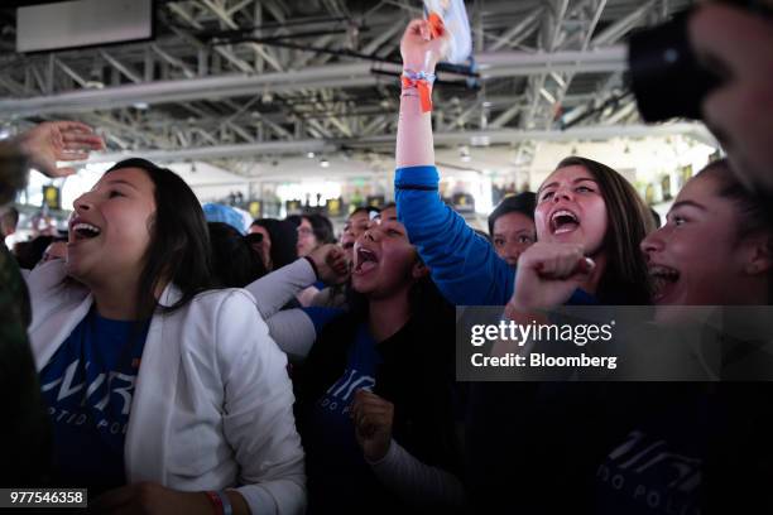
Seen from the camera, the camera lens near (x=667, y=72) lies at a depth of 0.551m.
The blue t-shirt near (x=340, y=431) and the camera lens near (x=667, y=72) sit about 0.888m from each other.
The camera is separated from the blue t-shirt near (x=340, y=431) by 1.191m.
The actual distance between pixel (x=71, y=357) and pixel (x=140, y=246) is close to 0.227m.
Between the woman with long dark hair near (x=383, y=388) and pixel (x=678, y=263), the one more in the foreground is pixel (x=678, y=263).
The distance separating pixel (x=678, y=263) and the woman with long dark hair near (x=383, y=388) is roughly 0.593m.
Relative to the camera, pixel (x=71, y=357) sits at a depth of 1.066m.
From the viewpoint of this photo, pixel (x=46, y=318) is 1.112m away.
